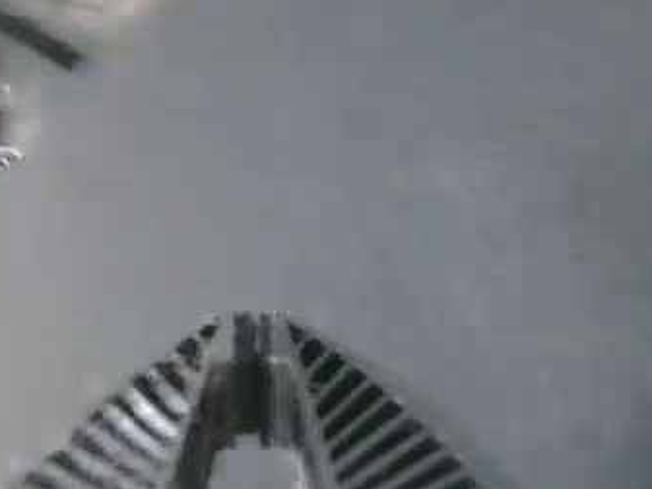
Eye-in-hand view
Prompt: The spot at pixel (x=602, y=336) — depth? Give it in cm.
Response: about 15.0 centimeters

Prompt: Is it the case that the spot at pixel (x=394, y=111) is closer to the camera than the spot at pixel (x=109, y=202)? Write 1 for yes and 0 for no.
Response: 1

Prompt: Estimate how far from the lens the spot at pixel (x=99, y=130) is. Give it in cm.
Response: about 31.1 centimeters

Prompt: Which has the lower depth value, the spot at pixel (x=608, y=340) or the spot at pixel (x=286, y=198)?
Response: the spot at pixel (x=608, y=340)

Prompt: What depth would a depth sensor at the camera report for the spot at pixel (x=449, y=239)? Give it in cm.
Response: about 18.1 centimeters

